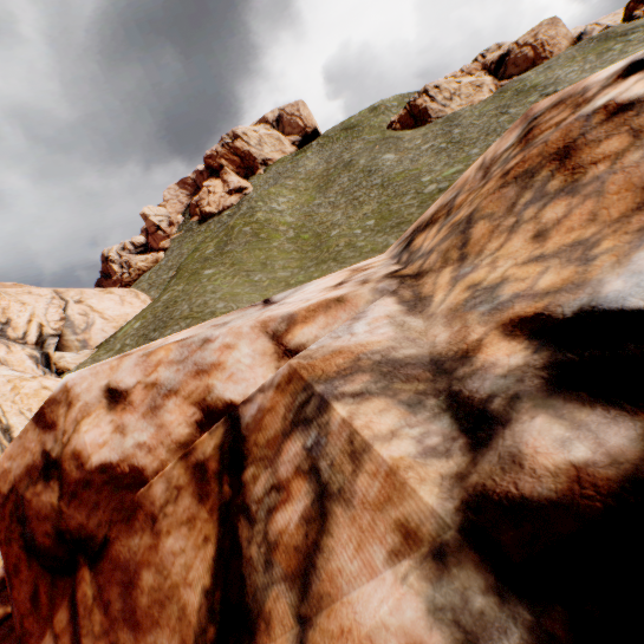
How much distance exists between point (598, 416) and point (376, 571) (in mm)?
1412

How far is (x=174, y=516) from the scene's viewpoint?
3480 millimetres

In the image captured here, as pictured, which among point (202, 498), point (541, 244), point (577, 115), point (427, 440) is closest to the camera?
point (427, 440)

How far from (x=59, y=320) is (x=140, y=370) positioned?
3053 centimetres

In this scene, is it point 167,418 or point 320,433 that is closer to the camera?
point 320,433

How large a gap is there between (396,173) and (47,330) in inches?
1371

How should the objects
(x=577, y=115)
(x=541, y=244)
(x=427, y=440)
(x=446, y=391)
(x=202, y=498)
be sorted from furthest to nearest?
1. (x=577, y=115)
2. (x=202, y=498)
3. (x=541, y=244)
4. (x=446, y=391)
5. (x=427, y=440)

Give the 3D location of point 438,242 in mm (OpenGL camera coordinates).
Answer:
(1299, 882, -4197)

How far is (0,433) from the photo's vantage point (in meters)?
17.7

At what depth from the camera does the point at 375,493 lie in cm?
226

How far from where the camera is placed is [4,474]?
4965mm

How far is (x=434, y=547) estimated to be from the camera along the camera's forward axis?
1.92m

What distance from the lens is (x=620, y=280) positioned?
216 centimetres

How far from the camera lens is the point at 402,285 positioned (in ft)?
13.0

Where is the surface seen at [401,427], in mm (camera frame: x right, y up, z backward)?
(508, -675, -2435)

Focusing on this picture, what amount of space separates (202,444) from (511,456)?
2621 mm

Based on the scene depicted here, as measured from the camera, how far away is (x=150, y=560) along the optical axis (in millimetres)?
3519

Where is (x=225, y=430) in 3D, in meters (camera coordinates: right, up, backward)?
(-0.87, -0.97, -3.38)

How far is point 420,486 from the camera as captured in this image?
2.08 metres

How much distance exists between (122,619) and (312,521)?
254 cm

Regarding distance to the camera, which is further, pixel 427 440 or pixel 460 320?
pixel 460 320

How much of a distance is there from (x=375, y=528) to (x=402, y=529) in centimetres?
18

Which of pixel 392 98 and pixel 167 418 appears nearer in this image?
pixel 167 418
